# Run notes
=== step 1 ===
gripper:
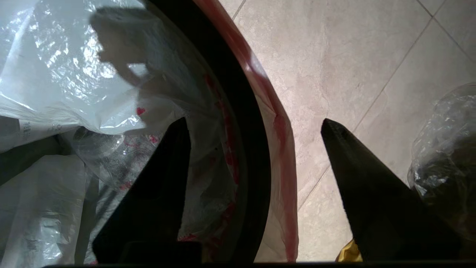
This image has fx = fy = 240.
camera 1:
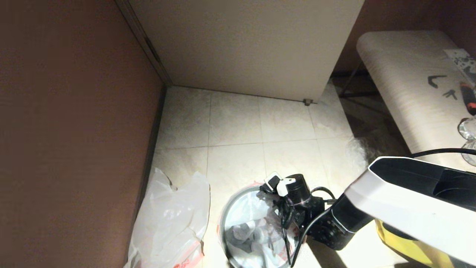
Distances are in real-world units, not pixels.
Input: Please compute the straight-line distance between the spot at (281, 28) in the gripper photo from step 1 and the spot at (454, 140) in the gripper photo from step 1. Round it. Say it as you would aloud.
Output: forty-three centimetres
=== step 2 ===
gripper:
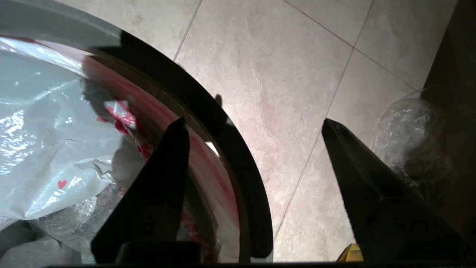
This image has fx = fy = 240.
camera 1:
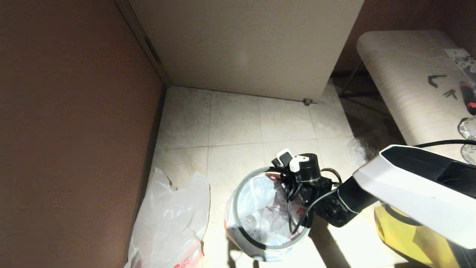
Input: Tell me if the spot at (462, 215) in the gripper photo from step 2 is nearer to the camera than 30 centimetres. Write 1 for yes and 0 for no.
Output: 0
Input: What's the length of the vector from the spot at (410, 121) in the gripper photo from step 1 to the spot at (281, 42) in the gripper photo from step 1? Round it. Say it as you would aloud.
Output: thirty-two centimetres
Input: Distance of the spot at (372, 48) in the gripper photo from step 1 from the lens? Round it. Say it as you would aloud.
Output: forty-two centimetres
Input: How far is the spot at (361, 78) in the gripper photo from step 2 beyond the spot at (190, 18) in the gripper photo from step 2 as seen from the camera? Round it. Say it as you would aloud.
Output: eleven centimetres
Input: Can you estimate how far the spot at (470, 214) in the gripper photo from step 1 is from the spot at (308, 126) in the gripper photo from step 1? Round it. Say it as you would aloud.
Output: thirty-eight centimetres
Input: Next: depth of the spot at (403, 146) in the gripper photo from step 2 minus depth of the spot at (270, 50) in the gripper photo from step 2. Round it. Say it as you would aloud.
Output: eight centimetres
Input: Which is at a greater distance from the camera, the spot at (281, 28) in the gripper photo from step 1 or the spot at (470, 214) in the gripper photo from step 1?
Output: the spot at (470, 214) in the gripper photo from step 1
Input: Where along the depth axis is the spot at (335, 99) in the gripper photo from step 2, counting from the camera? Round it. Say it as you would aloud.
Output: forty-seven centimetres
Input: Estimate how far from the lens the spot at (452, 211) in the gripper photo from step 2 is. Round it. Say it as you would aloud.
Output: fifty centimetres
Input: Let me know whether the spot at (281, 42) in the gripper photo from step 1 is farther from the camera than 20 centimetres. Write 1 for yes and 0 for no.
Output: 1
